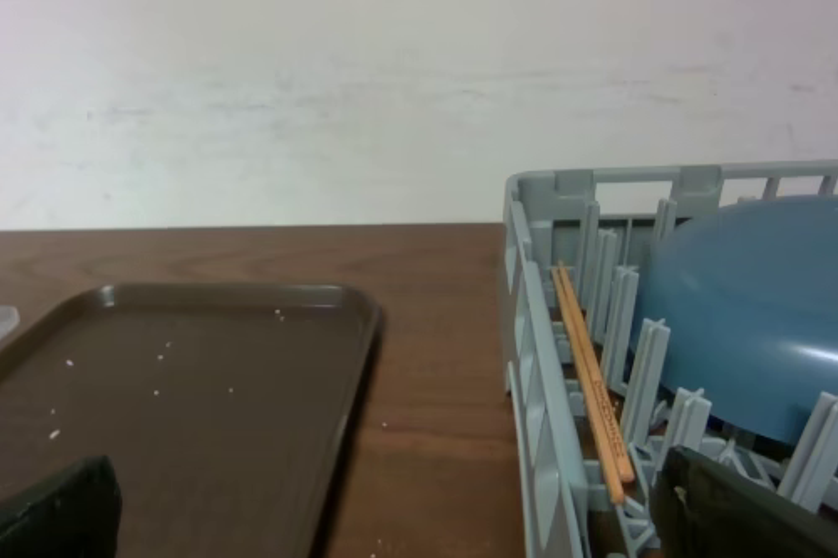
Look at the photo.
| sideways offset of the light blue bowl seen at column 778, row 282 from fingertips | 20.1 centimeters to the right. |
| sideways offset of the brown serving tray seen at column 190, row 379 from fingertips | 14.0 centimeters to the left. |
| tool tip to the light blue bowl along axis | 18.1 centimeters. |
| the brown serving tray approach depth from the jaw tips | 26.8 centimeters. |
